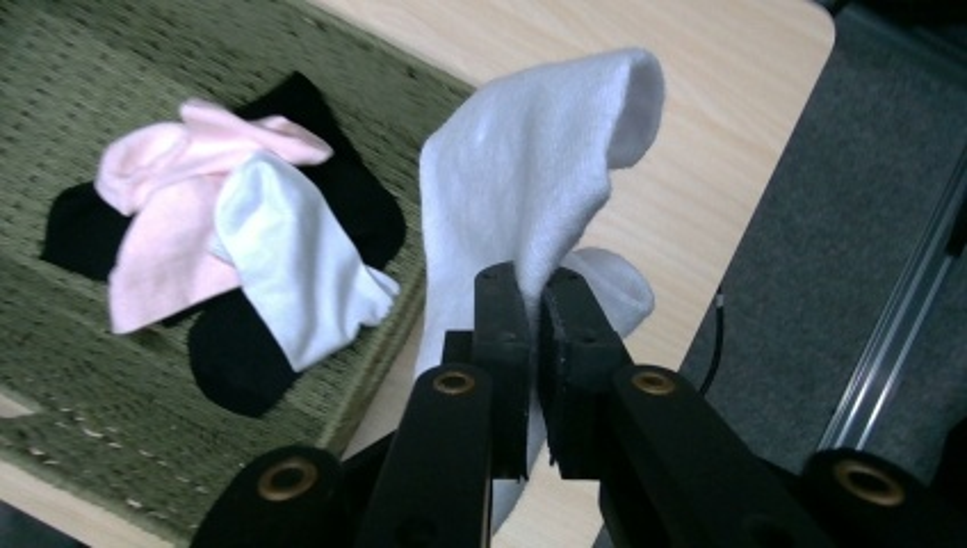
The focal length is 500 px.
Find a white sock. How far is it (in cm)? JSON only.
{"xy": [318, 293], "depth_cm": 32.0}
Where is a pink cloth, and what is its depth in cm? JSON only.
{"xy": [165, 165], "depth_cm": 33.3}
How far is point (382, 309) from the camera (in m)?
0.334
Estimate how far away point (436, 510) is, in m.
0.050
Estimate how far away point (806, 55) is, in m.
0.380
